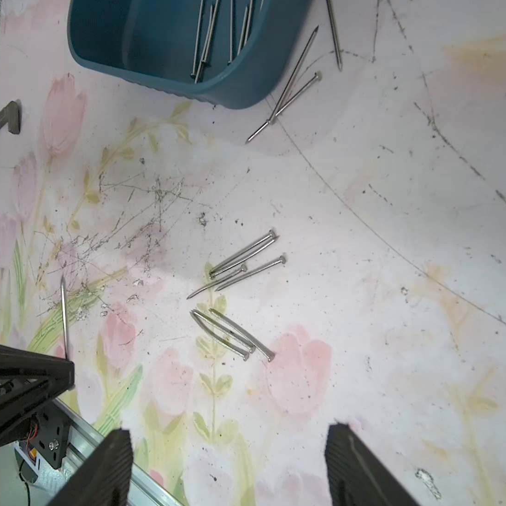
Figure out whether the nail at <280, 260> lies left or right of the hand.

Right.

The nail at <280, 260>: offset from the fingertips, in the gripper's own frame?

4.3 cm to the right, 2.1 cm down, 16.7 cm forward.

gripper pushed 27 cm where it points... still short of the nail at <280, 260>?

Nope.

